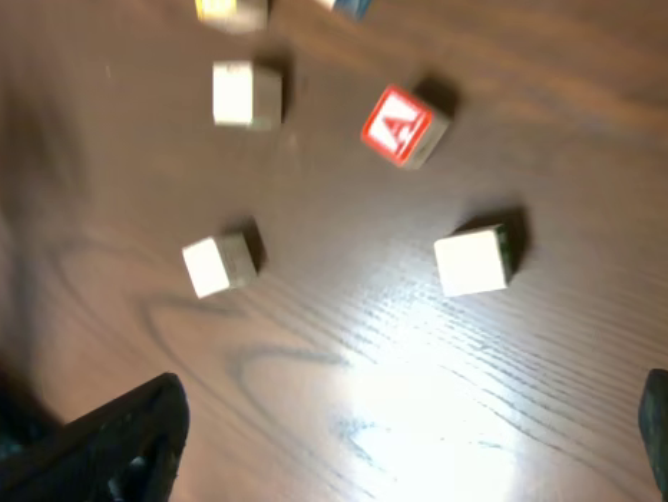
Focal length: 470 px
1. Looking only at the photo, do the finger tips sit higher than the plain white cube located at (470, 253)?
No
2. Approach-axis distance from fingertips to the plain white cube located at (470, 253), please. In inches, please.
5.4in
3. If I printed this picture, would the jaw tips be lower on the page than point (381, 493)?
No
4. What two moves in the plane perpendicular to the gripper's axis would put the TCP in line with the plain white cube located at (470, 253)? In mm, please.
Right: 32mm and down: 31mm
